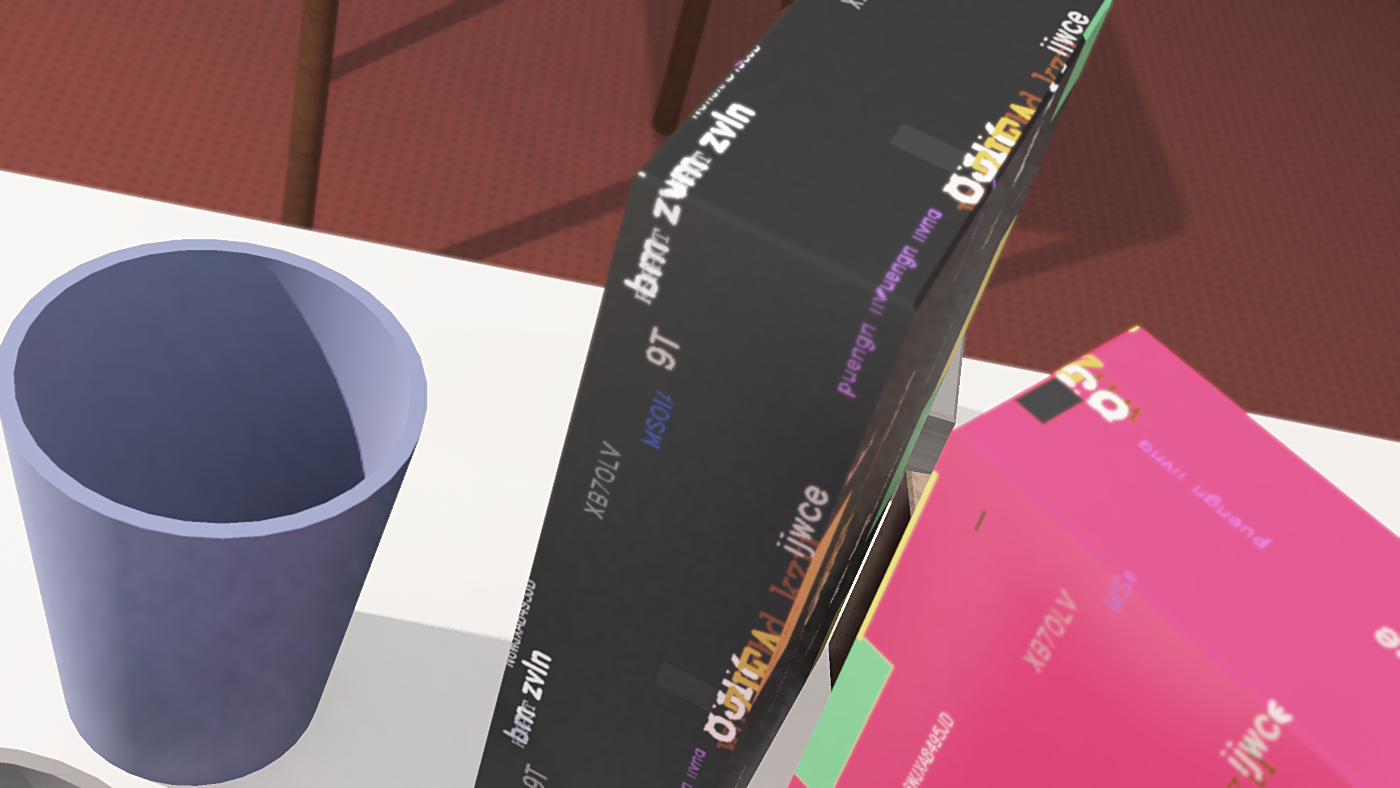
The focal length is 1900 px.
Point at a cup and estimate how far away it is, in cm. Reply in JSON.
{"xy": [205, 437], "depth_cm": 36.7}
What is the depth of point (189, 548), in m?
0.297
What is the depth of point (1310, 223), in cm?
226.7
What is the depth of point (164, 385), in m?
0.356
